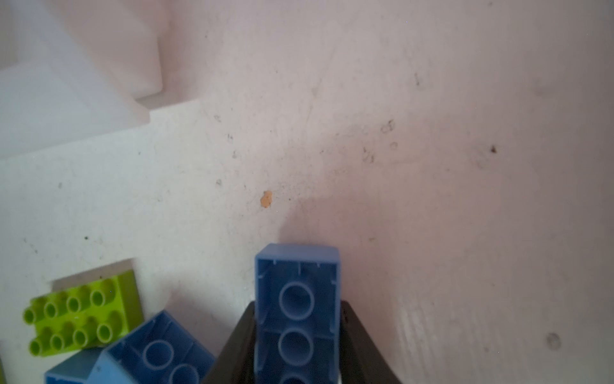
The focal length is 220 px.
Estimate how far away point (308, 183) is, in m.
0.101
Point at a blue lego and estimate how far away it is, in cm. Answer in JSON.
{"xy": [158, 355], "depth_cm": 10.1}
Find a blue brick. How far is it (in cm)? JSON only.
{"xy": [75, 367], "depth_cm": 10.7}
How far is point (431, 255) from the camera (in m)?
0.091
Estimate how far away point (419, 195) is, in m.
0.092
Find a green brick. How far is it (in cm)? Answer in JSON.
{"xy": [80, 317], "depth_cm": 11.9}
